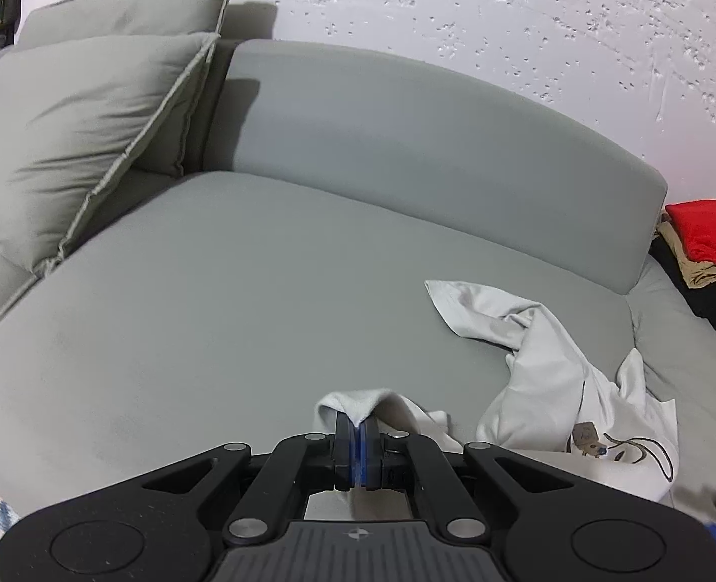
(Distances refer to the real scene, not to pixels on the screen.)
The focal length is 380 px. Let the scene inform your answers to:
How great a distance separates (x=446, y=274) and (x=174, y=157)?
1.863 feet

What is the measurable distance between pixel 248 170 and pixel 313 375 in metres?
0.550

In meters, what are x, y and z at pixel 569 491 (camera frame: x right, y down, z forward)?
(0.045, 0.041, 0.060)

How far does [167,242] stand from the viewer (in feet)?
1.623

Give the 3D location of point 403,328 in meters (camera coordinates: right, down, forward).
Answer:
(0.053, 0.044, 0.434)

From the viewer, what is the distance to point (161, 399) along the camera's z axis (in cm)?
30.3

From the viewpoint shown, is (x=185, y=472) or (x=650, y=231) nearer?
(x=185, y=472)

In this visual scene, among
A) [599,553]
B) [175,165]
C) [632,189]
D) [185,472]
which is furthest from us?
[175,165]

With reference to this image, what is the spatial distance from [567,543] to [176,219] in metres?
0.618

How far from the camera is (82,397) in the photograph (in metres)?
0.282

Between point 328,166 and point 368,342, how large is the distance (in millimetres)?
429

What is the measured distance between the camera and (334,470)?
9.4 centimetres

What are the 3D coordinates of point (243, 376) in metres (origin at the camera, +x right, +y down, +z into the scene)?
(-0.112, 0.082, 0.344)

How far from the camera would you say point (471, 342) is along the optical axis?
436 mm

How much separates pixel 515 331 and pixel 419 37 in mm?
620

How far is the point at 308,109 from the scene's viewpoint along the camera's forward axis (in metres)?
0.663

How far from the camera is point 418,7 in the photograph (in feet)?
1.960

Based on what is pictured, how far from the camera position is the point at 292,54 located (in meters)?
0.616

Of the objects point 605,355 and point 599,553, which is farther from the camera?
point 605,355

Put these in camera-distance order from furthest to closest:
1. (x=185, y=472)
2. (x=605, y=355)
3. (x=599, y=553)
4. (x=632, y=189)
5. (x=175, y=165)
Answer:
(x=175, y=165)
(x=632, y=189)
(x=605, y=355)
(x=185, y=472)
(x=599, y=553)

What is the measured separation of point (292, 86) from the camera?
2.127 feet

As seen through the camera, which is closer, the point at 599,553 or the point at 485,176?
the point at 599,553

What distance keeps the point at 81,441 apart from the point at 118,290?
214mm
